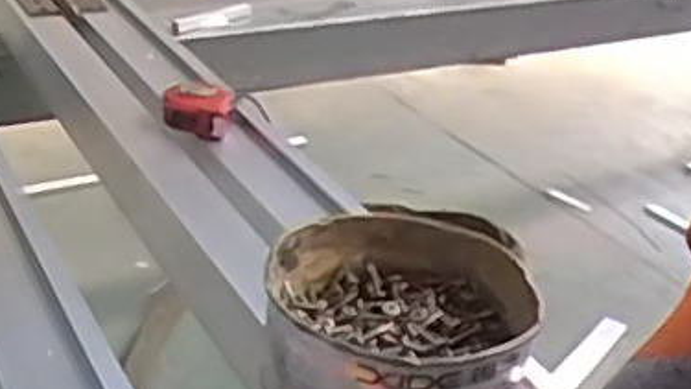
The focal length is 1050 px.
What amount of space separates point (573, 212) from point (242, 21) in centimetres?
103.7

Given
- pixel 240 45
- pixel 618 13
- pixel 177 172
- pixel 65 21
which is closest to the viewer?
pixel 177 172

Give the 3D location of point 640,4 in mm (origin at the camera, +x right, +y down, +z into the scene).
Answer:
(569, -366, 2069)

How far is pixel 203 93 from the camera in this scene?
1.035 meters

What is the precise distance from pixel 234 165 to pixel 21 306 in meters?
0.324

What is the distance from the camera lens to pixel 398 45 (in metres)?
1.761

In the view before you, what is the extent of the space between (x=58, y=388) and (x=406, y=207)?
171.3 centimetres

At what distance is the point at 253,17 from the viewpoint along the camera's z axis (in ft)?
5.285

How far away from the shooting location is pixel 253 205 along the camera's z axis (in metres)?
0.999

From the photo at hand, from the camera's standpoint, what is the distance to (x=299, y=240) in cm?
69.3

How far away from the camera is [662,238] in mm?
2312

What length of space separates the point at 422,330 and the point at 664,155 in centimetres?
224.3

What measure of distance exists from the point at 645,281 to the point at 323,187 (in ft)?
4.062

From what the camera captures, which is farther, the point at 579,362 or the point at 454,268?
the point at 579,362

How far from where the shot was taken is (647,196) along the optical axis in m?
2.613

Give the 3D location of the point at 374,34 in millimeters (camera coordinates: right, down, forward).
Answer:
(48, -263, 1734)

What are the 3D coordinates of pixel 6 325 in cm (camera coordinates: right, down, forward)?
(-23.1, 8.9, 70.0)

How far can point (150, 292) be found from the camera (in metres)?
1.781

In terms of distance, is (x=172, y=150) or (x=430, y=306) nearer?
(x=430, y=306)

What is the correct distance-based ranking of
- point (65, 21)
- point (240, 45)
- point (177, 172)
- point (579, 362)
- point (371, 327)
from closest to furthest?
point (371, 327)
point (177, 172)
point (65, 21)
point (240, 45)
point (579, 362)

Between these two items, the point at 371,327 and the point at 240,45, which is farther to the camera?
the point at 240,45

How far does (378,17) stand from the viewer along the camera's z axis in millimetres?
1774

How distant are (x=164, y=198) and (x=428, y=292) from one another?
13.42 inches
